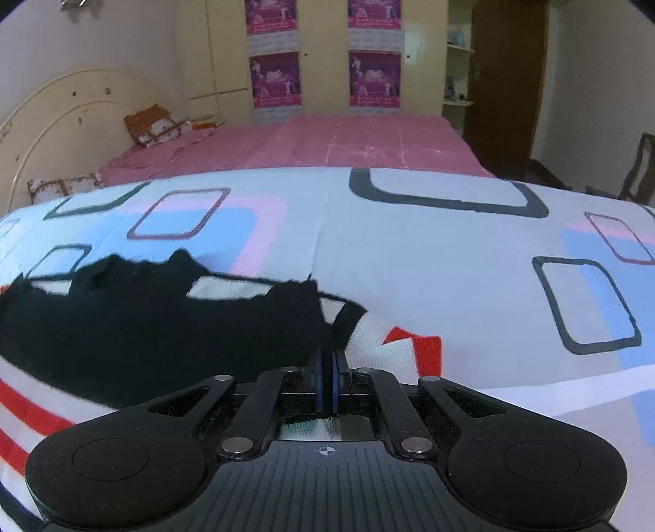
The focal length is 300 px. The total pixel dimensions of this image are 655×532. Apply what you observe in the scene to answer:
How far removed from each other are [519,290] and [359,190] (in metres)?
0.199

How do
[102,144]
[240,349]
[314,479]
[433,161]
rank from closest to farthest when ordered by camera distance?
[314,479], [240,349], [433,161], [102,144]

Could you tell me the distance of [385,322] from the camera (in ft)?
0.617

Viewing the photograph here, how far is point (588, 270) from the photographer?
21.7 cm

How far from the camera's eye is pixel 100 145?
3.801ft

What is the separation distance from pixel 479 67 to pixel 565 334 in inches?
111.68

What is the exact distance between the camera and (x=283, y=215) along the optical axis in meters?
0.293

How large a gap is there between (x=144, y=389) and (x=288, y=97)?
233.8 cm

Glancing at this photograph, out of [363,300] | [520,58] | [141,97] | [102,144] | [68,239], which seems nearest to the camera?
[363,300]

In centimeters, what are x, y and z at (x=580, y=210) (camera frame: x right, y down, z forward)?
(34.5, -10.0, 30.4)

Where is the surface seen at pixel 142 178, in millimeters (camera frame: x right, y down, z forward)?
(-826, -464, 1115)

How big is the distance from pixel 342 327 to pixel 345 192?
0.191 meters

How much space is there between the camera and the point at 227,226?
28.3 centimetres

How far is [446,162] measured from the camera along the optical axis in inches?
39.38

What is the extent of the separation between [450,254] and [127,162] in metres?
1.635

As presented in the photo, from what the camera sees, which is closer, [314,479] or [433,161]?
[314,479]

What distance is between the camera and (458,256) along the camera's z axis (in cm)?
23.8

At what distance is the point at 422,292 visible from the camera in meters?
0.209

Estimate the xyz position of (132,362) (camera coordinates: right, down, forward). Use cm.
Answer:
(-12.4, 5.0, 15.9)

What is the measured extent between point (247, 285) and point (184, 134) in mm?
1853

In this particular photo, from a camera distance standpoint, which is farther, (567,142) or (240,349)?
(567,142)

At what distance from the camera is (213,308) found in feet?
0.639

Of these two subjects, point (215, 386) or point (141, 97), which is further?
point (141, 97)
